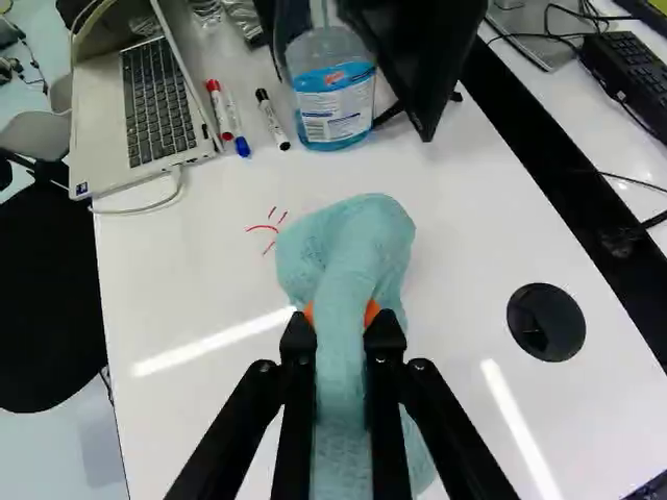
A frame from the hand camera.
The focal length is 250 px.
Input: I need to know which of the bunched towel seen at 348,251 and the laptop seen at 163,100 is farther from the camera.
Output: laptop
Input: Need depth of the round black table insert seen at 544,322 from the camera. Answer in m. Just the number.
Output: 0.288
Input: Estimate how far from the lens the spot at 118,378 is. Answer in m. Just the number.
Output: 0.292
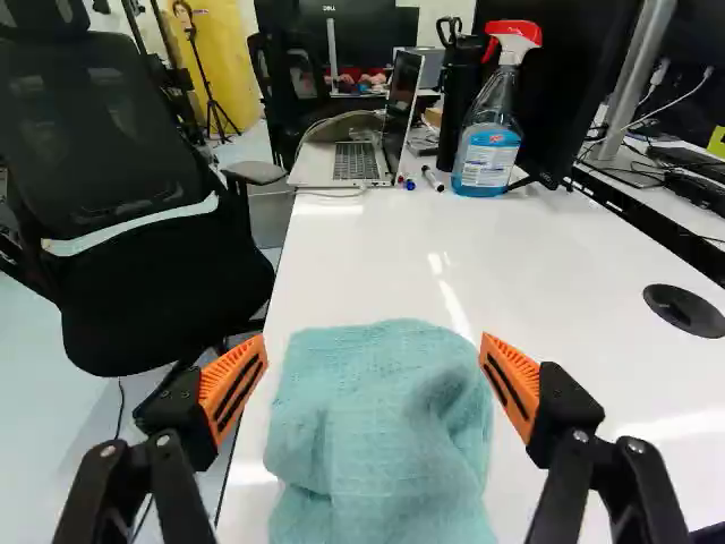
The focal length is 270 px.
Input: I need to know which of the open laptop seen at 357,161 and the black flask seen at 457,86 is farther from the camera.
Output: open laptop
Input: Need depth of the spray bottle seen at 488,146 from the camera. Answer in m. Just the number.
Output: 0.486
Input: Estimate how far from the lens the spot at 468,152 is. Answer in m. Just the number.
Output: 0.502
